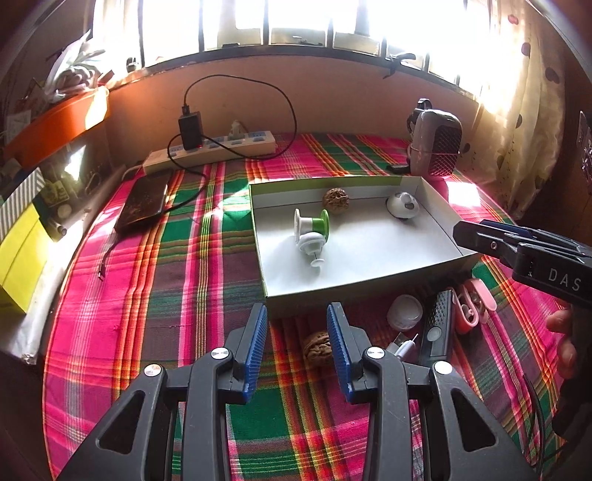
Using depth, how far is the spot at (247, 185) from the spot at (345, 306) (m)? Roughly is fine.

Close to 0.22 meters.

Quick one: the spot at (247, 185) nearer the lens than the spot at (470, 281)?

no

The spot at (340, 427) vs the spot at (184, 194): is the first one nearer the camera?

yes

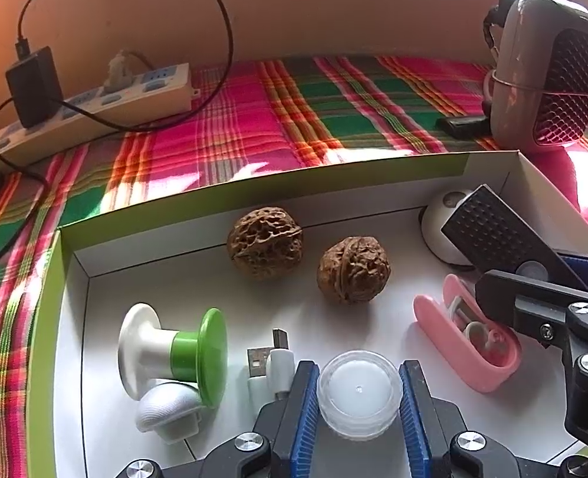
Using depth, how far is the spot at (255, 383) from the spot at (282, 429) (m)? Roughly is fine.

Close to 0.04 meters.

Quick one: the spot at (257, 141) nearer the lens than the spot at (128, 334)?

no

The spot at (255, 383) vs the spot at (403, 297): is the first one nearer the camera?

yes

